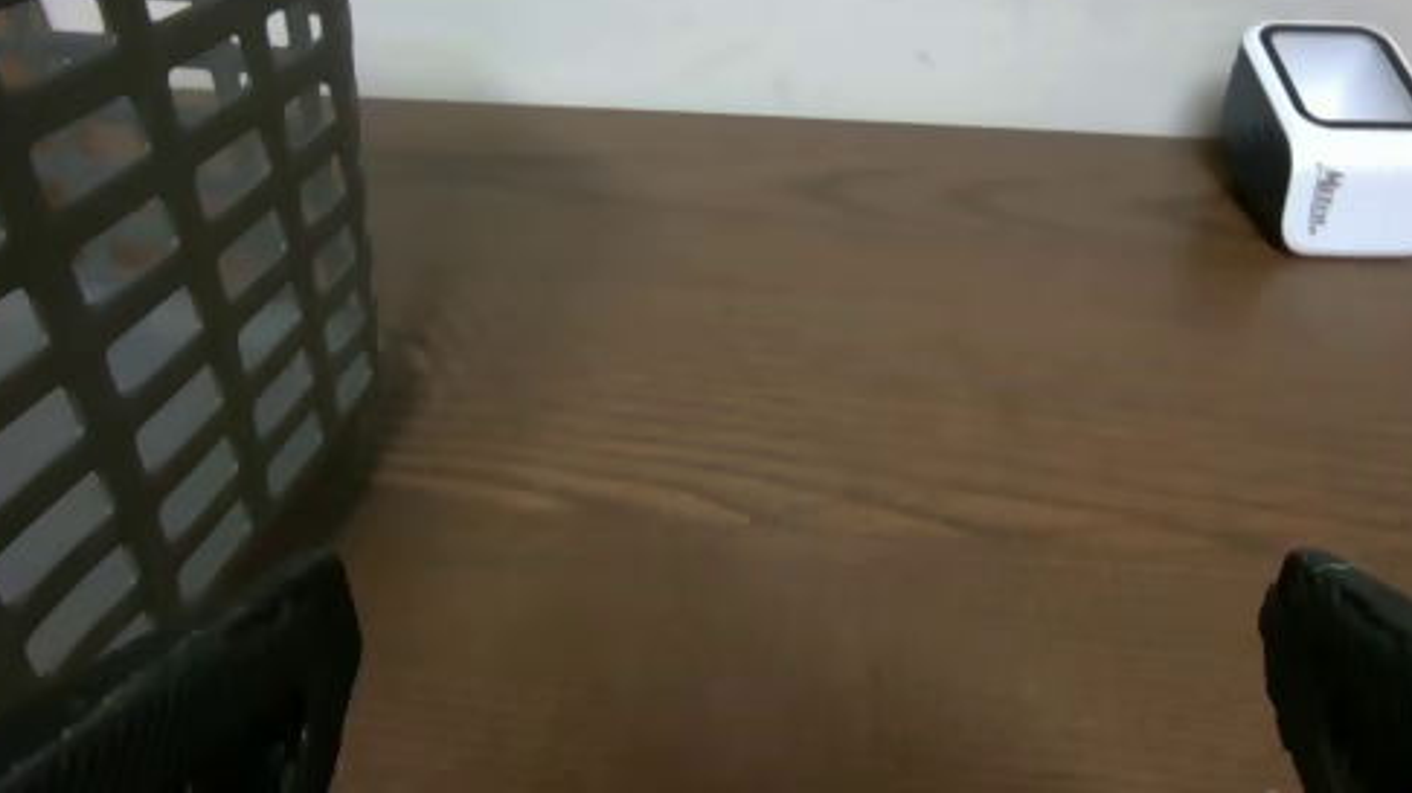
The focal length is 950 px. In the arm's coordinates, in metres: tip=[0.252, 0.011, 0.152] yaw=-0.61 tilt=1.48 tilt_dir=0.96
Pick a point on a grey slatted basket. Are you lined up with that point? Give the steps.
Grey slatted basket: at (120, 303)
Going straight down, the gripper lands: below the image
Error right in the image ≈ -0.142 m
Error up in the image ≈ 0.100 m
Image right, in the arm's axes = (cos(yaw), sin(yaw)) = (cos(-0.61), sin(-0.61)) = (0.820, -0.573)
Image up, in the arm's axes = (-sin(yaw), cos(yaw)) = (0.573, 0.820)
Move = error right × image right + error up × image up = -0.142 × (0.820, -0.573) + 0.100 × (0.573, 0.820) = (-0.059, 0.163) m
Target = tip + move = (0.252, 0.011) + (-0.059, 0.163) = (0.193, 0.174) m
Distance to move = √((-0.059)² + 0.163²) = 0.173 m
Lined up (within 0.02 m)? 0.173 ≥ 0.02, so no
